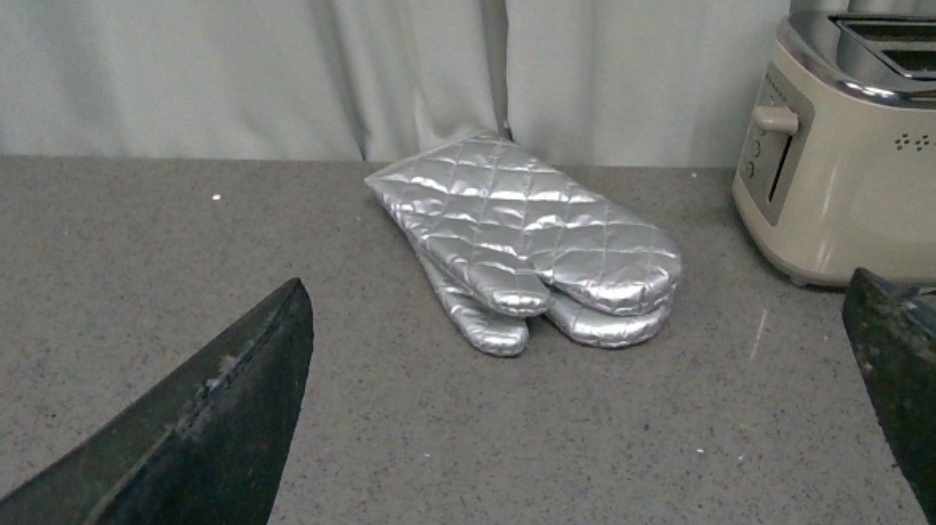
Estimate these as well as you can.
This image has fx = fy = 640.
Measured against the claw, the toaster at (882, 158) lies right.
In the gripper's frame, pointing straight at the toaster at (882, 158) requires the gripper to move down.
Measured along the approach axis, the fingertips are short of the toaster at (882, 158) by 311 mm.
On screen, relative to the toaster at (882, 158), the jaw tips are lower.
